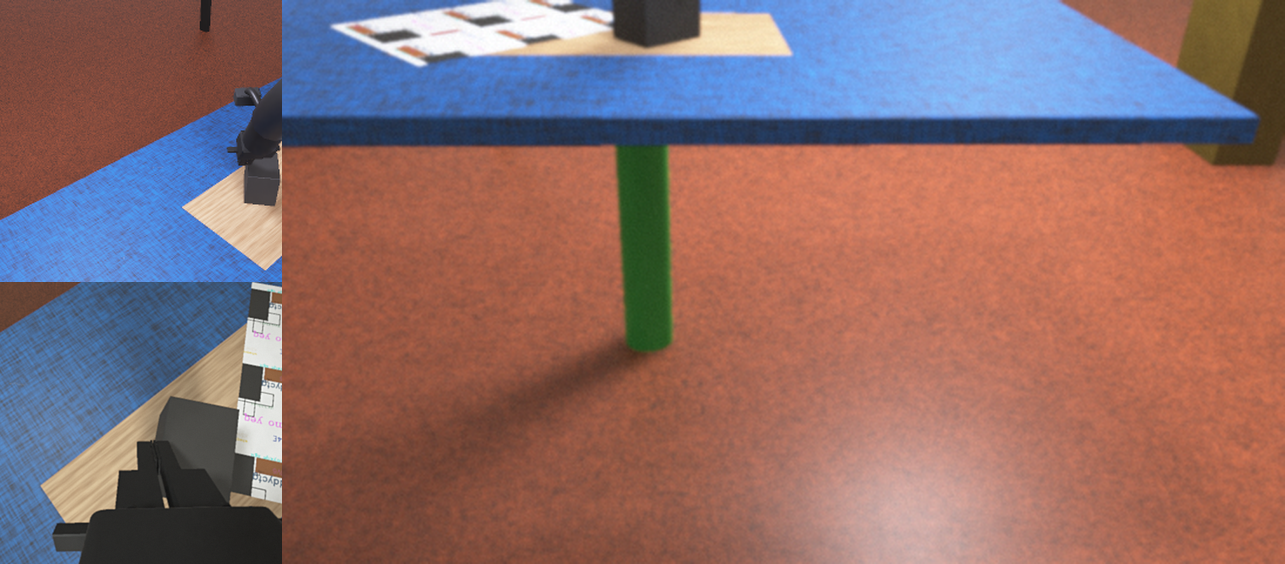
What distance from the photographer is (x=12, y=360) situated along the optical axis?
233 millimetres

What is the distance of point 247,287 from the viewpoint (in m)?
0.268

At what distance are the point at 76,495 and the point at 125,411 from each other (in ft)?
0.382

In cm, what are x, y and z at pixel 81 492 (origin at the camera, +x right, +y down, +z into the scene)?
(-7.0, 8.2, 20.4)

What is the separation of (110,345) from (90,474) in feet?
0.566

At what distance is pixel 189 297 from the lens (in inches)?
10.31

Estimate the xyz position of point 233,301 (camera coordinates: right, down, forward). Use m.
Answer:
(0.130, -0.172, 0.263)

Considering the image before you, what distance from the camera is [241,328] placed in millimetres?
254

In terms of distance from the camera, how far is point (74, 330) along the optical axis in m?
0.245

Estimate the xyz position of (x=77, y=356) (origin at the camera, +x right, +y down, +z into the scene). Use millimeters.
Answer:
(-87, -90, 238)

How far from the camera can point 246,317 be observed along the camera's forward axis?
10.17 inches

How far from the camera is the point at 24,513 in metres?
0.197

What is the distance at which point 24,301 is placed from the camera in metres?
1.019

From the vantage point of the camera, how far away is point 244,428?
22.6 centimetres
